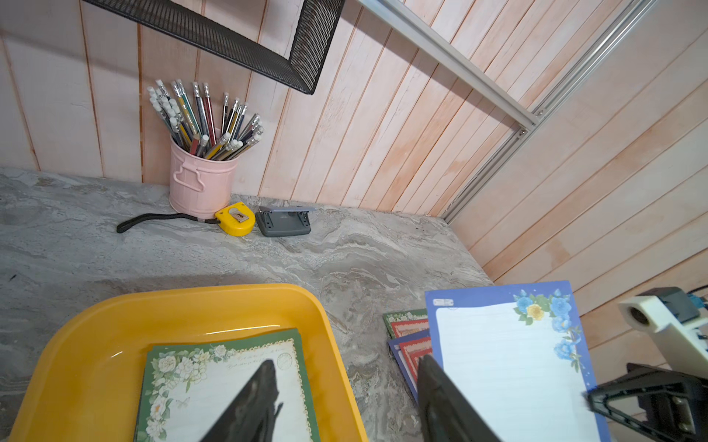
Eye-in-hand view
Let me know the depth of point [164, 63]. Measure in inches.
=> 13.4 inches.
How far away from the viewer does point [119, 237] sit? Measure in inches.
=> 13.2 inches.
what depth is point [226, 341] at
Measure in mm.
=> 304 millimeters.
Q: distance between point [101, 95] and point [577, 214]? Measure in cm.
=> 98.7 centimeters.
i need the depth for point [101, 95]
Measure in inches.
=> 13.1 inches.
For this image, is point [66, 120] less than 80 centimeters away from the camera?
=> Yes.
